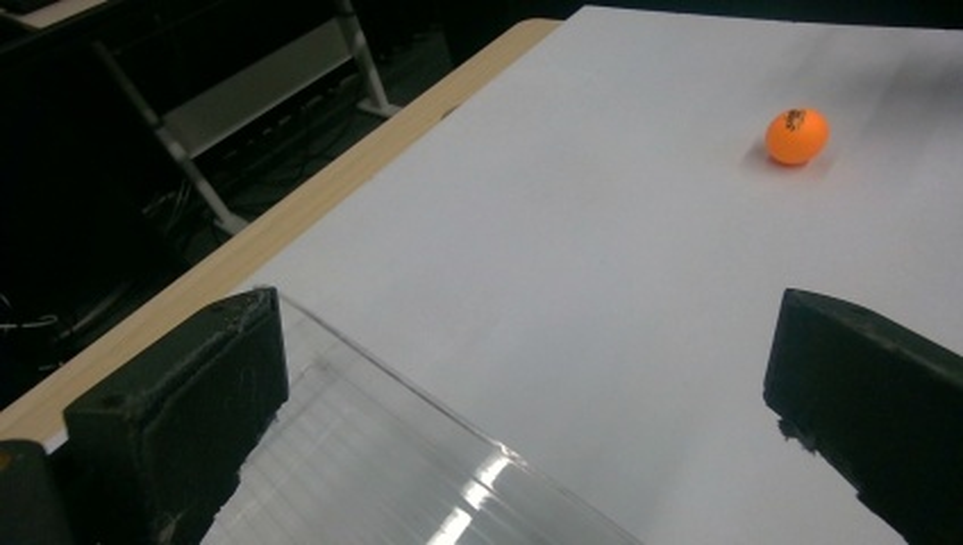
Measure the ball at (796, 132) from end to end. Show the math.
Real span ≈ 4.1 cm
Opposite edges: (796, 110), (796, 166)
Span in the image = 166 − 110 = 56 px
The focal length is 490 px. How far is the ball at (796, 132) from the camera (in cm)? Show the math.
Depth = focal length × real span ÷ span in the image = 490 × 4.1 ÷ 56 = 35.9 cm
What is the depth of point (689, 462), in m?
0.251
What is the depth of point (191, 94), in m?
1.598
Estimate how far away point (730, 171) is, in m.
0.393
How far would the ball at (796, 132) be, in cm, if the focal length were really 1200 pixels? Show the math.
Depth = focal length × real span ÷ span in the image = 1200 × 4.1 ÷ 56 = 87.9 cm
